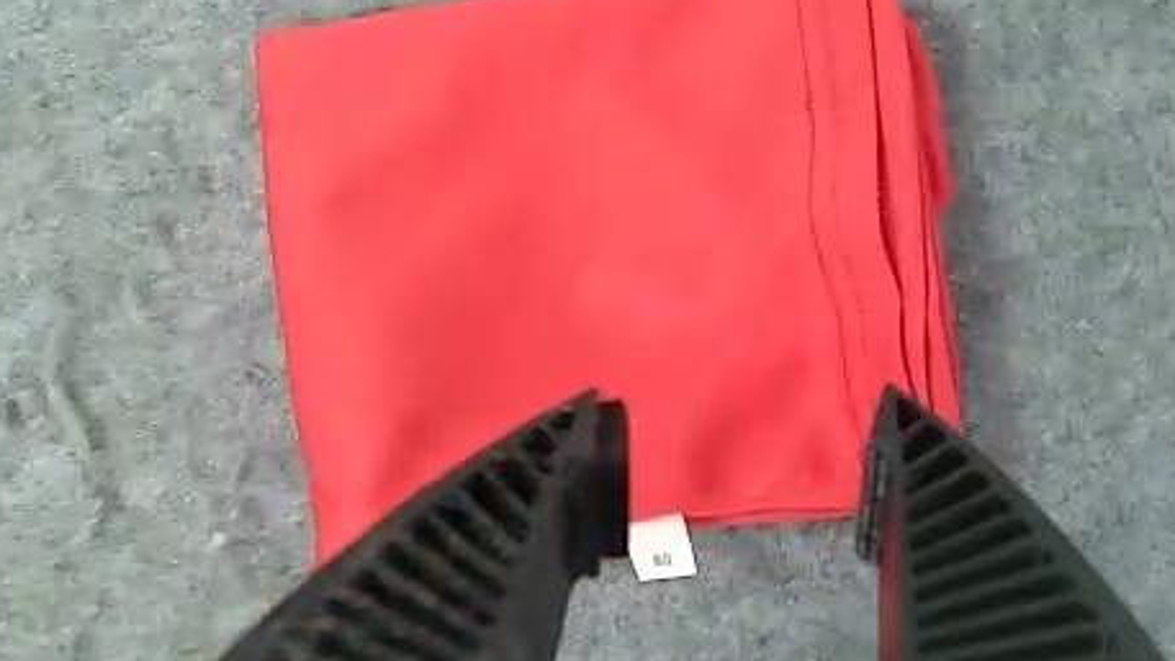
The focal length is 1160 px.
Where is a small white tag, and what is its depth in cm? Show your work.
Location: (656, 543)
Edges: (631, 556), (691, 542)
Span in pixels = sqrt((691 - 631)^2 + (556 - 542)^2) = 62 px
Physical span: about 1.4 cm
Distance = focal length * physical span / span in pixels = 1160 * 1.4 / 62 = 26.2 cm
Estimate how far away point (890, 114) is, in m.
0.286
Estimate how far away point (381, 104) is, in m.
0.293
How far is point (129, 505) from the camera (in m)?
0.298
